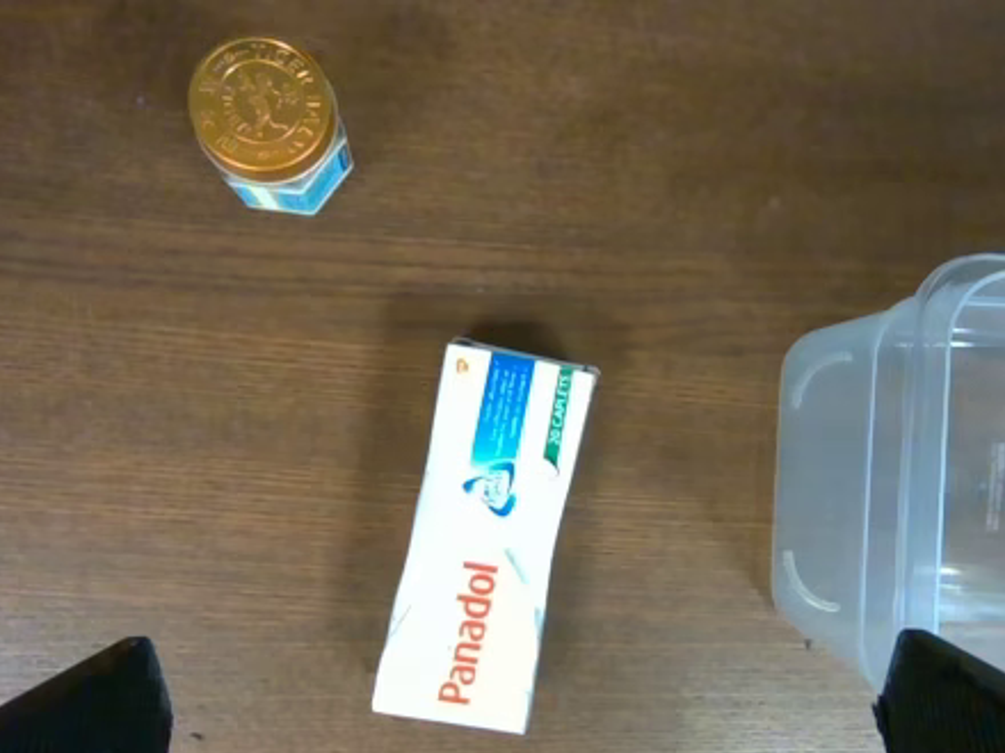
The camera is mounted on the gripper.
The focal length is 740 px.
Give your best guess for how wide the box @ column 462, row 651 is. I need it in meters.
0.04 m
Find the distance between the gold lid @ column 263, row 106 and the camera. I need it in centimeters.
21 cm
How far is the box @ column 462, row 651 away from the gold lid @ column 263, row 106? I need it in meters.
0.17 m
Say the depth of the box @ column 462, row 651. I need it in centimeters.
23 cm
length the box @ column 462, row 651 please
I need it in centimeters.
12 cm
